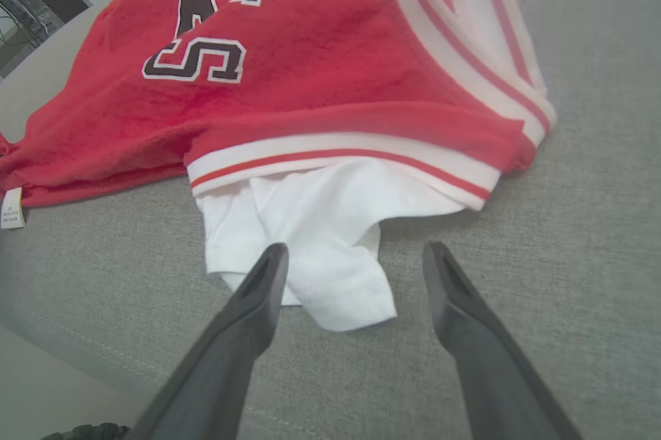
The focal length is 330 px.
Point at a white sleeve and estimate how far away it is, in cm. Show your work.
Location: (305, 230)
Opposite edges: (323, 167), (348, 330)
Size in the image = √((348 - 323)² + (330 - 167)²) = 165 px
Actual size ≈ 6.4 cm
Depth = focal length · actual size / size in the image = 330 · 6.4 / 165 = 12.8 cm
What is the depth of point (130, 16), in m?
0.257
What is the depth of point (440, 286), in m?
0.090
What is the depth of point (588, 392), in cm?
9.7
